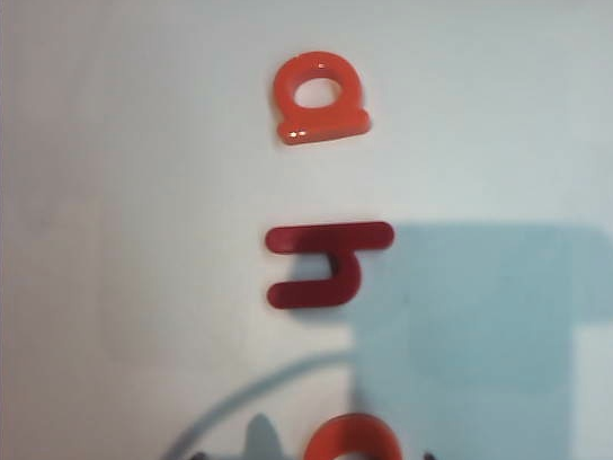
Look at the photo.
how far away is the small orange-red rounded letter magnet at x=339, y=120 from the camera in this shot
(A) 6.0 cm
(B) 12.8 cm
B
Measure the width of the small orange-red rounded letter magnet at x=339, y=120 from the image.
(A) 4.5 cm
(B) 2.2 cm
B
